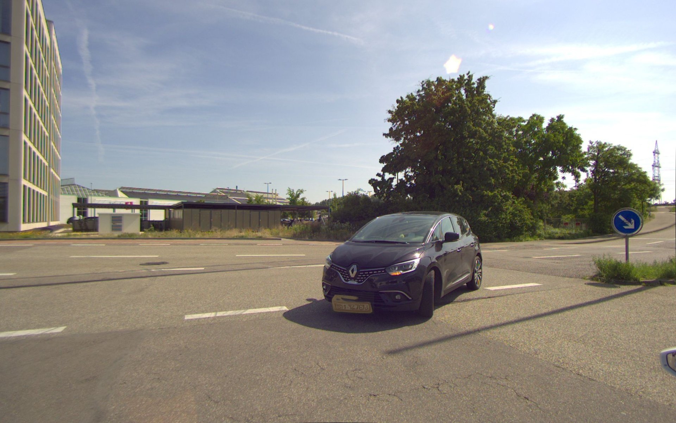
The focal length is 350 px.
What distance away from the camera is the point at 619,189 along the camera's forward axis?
119 ft

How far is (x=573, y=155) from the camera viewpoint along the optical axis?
3706 centimetres

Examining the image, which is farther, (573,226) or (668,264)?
(573,226)

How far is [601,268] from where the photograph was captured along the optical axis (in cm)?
808

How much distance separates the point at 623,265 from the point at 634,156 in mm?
37615

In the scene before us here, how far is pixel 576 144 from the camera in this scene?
118 feet

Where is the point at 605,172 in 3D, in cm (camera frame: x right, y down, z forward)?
(2852, -430, 3730)

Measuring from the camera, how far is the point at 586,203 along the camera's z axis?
1444 inches

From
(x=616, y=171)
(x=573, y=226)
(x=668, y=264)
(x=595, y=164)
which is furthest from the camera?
(x=595, y=164)

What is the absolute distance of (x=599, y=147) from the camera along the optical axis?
36532 mm

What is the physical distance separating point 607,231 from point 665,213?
28572 mm

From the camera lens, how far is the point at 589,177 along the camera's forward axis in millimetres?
38968

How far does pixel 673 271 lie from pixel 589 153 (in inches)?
1469

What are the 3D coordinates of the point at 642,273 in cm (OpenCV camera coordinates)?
(716, 134, 823)

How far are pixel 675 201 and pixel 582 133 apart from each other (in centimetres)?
5345

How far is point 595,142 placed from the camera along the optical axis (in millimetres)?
37329

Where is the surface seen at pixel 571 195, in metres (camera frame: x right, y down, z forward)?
(42.56, -3.30, 63.93)

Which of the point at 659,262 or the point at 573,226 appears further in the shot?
the point at 573,226

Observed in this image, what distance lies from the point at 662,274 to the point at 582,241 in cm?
979

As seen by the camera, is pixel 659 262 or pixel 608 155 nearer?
pixel 659 262

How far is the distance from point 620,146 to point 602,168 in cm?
261

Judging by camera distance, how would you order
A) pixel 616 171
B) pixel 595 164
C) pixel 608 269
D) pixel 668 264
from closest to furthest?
pixel 608 269 < pixel 668 264 < pixel 616 171 < pixel 595 164

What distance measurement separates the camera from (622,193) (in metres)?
39.2
